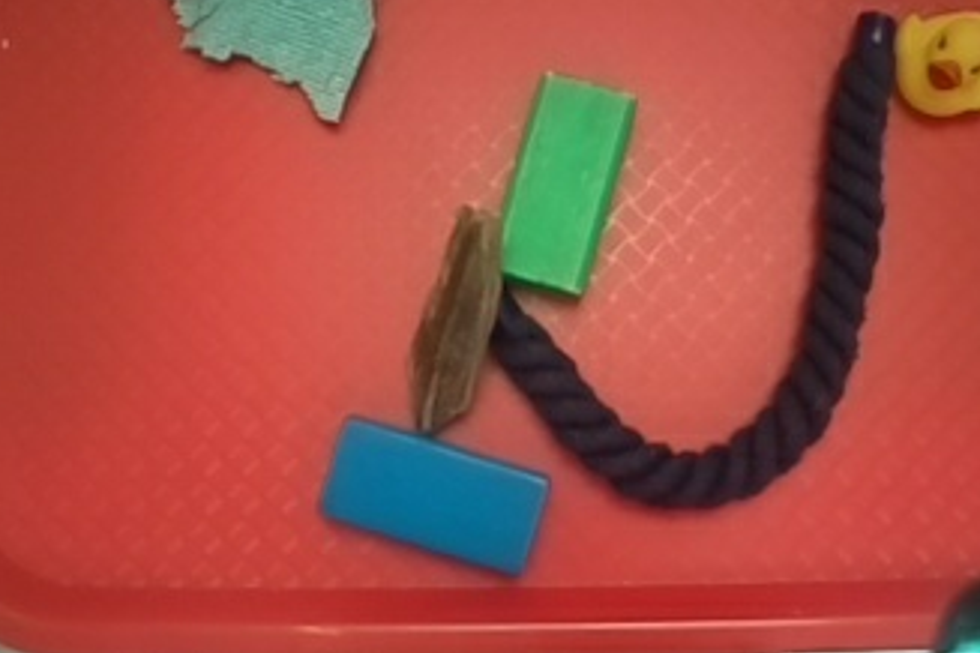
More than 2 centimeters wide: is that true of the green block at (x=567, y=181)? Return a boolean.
True
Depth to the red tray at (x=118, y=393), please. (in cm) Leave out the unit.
29.1
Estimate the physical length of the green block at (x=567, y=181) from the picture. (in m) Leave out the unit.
0.062
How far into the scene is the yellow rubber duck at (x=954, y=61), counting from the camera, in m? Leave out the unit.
0.284
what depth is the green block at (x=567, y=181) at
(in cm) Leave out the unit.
28.9
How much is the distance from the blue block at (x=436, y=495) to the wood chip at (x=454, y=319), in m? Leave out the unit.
0.051
